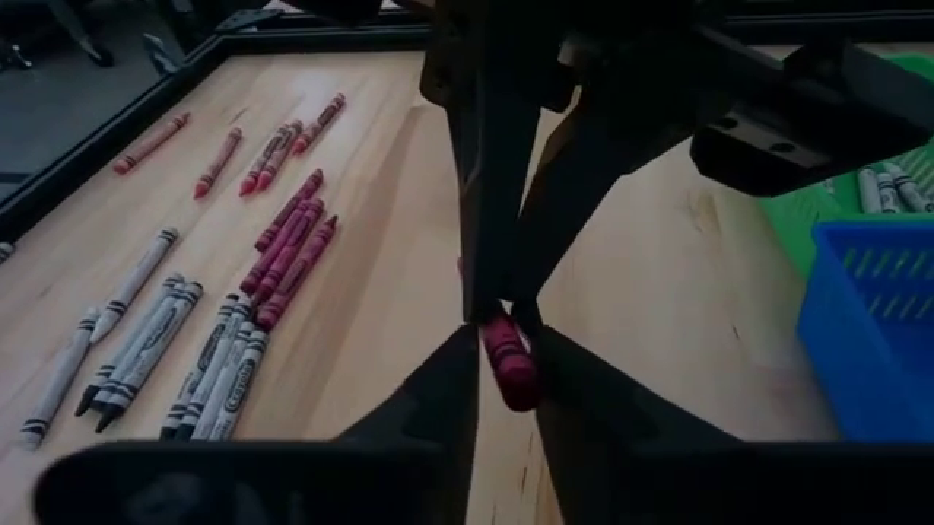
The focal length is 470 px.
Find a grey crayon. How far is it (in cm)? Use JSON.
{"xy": [73, 355], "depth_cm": 25.3}
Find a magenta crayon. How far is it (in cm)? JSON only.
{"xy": [273, 308], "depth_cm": 26.3}
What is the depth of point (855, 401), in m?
0.178
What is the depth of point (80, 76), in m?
2.755
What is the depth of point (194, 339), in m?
0.262
